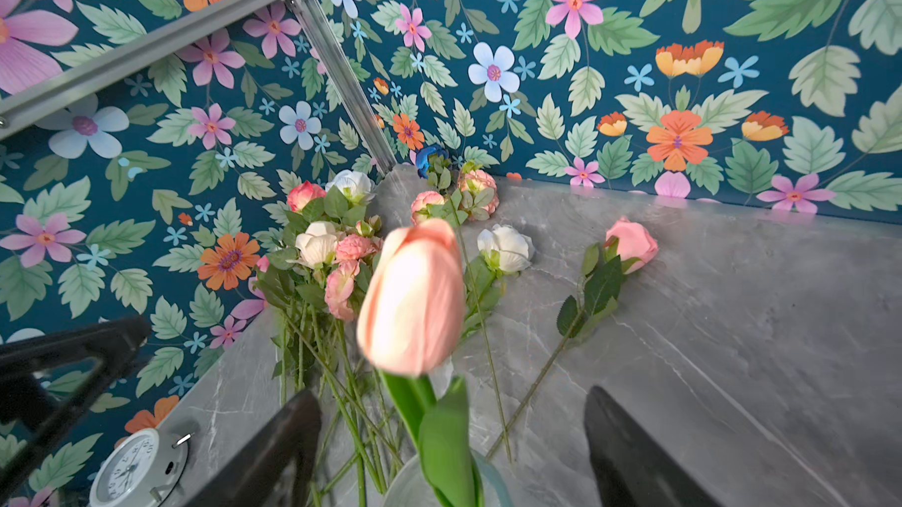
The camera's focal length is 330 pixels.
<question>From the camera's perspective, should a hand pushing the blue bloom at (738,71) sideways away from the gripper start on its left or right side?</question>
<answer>left</answer>
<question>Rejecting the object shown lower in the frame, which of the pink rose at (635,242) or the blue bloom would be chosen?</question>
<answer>the blue bloom</answer>
